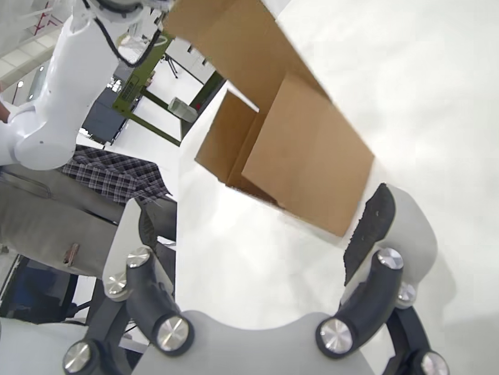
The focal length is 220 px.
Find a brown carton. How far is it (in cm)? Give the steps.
Position in the image: (295, 154)
Opposite edges: (175, 5), (340, 235)
Span in pixels = sqrt((340 - 175)^2 + (235 - 5)^2) = 283 px
Physical span: about 18.7 cm
Depth = focal length * physical span / span in pixels = 220 * 18.7 / 283 = 14.5 cm
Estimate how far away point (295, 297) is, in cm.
19.6
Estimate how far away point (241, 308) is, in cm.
23.7
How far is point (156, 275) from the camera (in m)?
0.08
